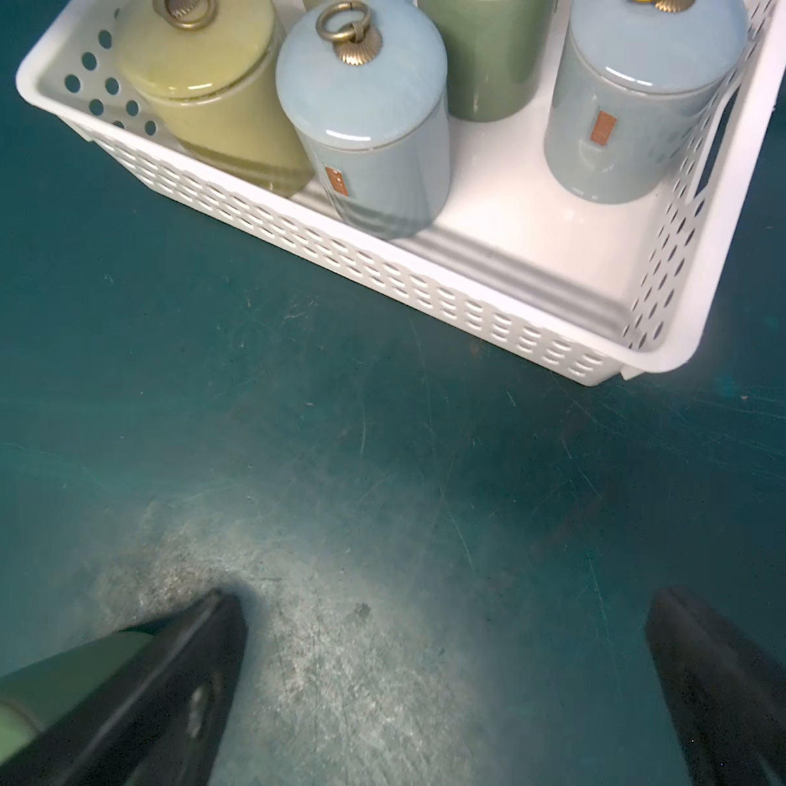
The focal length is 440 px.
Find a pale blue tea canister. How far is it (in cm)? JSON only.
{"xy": [361, 69], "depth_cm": 19.9}
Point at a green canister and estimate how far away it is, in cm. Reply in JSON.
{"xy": [492, 31], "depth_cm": 23.8}
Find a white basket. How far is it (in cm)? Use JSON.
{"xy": [579, 282], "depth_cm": 27.2}
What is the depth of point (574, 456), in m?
0.249
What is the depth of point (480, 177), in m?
0.291
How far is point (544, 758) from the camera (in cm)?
21.6
